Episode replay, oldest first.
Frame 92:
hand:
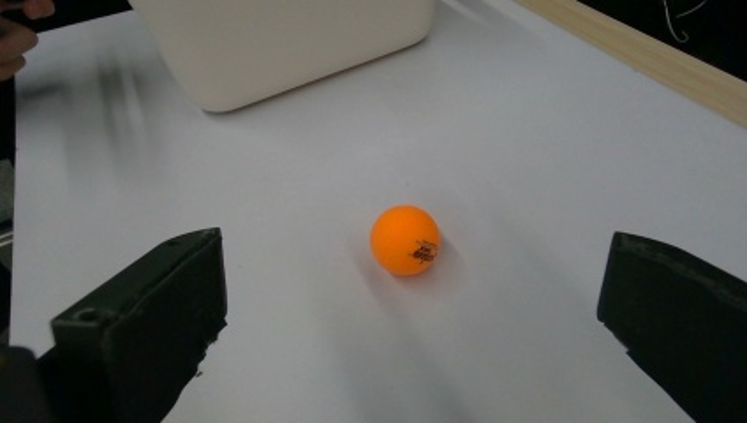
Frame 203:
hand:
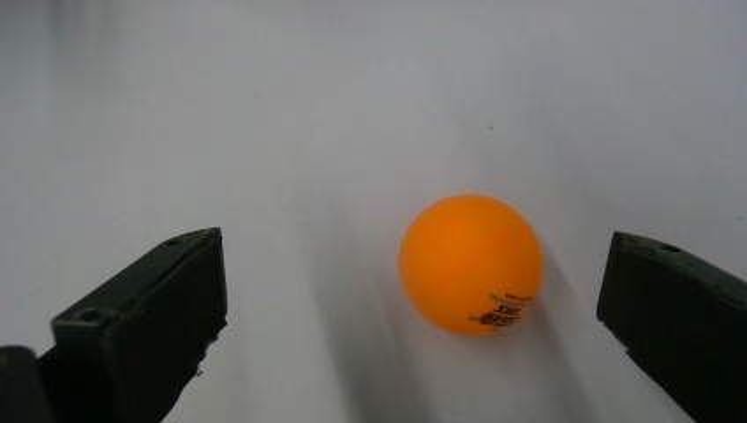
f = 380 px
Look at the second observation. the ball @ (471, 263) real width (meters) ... 0.038
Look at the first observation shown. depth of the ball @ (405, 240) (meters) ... 0.206
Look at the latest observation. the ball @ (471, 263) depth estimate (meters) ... 0.096
